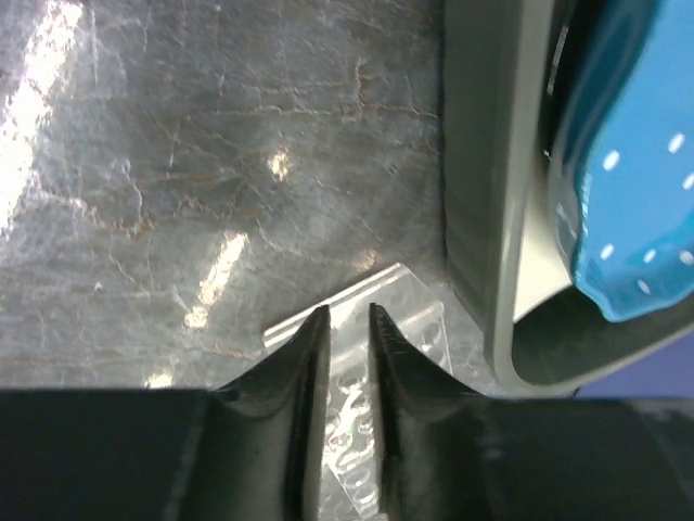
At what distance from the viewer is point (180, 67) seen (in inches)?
5.08

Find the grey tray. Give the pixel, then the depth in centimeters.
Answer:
(477, 163), 14.1 centimeters

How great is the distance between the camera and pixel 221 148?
5.74 inches

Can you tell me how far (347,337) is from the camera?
0.217m

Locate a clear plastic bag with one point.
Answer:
(416, 318)

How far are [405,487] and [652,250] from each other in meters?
0.199

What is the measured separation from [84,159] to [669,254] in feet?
0.849

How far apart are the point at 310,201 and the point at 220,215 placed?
1.38 inches

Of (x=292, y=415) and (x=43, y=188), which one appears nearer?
(x=292, y=415)

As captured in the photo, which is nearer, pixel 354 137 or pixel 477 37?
pixel 477 37

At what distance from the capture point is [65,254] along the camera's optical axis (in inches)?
5.58

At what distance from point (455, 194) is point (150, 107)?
0.375 ft

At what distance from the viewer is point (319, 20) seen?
0.454 feet

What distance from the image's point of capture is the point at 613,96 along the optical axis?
0.113 metres

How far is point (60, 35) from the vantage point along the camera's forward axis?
0.114m

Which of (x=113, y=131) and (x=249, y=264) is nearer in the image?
(x=113, y=131)

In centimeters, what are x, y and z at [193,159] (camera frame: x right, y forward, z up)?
(-5.4, 14.4, 3.5)

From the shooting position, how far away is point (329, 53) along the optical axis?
14.5cm

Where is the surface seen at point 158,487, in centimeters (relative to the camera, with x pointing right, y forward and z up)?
(-1.4, 3.1, -1.7)
